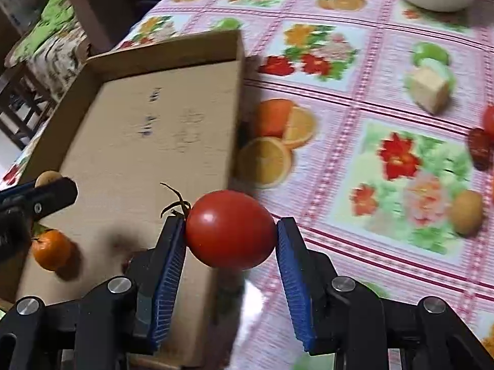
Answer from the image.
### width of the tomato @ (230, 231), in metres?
About 0.033 m.

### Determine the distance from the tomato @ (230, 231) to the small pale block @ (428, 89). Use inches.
About 7.8 in.

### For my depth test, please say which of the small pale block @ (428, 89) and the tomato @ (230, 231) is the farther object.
The small pale block.

